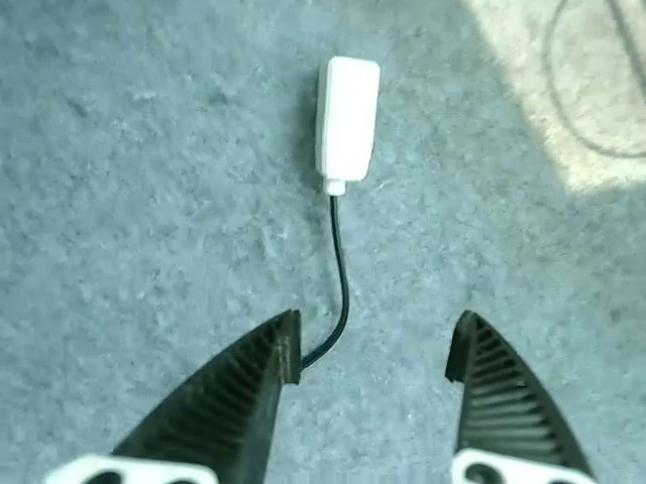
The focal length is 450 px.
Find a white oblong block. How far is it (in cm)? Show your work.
Location: (347, 119)
Edges: (316, 124), (374, 129)
Span in pixels = sqrt((374 - 316)**2 + (129 - 124)**2) = 58 px
True span ~ 2.6 cm
Distance from the camera = focal length * true span / span in pixels = 450 * 2.6 / 58 = 20.2 cm
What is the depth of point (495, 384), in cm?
9.6
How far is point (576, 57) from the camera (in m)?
0.22
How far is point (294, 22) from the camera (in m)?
0.20
